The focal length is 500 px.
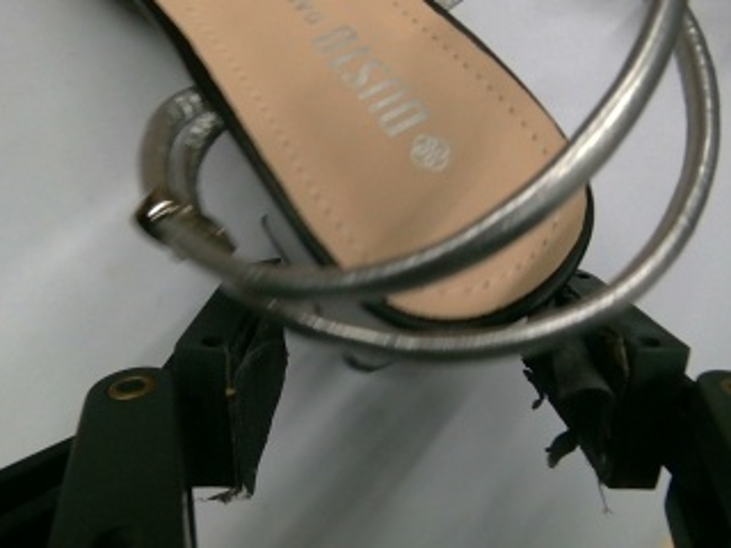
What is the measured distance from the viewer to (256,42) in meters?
0.088

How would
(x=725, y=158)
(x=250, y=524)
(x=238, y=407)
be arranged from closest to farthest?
(x=238, y=407) → (x=250, y=524) → (x=725, y=158)

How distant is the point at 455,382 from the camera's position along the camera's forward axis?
129 millimetres

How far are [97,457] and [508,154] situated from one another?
7.1cm

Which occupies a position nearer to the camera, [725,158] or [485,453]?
[485,453]

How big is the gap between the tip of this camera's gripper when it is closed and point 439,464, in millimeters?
42

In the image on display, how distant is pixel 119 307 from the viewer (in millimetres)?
128

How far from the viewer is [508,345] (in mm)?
70

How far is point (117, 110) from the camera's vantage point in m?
0.145

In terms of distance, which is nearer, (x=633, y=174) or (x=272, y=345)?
(x=272, y=345)

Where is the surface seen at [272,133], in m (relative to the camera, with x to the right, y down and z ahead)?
(-0.015, -0.023, 0.082)

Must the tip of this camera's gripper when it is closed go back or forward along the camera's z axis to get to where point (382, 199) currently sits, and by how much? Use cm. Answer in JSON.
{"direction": "back", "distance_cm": 3.5}

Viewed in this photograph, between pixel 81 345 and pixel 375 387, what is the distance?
7.5 cm

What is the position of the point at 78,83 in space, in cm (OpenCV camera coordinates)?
(-8.5, -5.7, 14.7)

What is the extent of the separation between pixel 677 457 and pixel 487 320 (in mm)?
33

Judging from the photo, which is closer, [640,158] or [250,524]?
[250,524]

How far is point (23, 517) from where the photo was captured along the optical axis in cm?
6.1

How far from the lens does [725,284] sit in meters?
0.144

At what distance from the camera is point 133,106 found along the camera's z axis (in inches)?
5.75

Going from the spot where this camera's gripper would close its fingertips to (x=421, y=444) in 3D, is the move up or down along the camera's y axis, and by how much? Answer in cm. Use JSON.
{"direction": "down", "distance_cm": 3.5}

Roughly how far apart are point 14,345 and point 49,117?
0.066m

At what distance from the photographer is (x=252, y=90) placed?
85 millimetres

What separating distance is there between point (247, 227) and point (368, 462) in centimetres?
6.8

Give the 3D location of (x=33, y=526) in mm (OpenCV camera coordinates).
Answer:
(-41, 31, 61)

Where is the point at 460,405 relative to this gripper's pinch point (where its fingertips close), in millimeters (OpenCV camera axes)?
(15, 26, 14)

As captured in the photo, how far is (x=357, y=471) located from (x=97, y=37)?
0.149 metres

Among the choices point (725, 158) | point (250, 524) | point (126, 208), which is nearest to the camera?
point (250, 524)
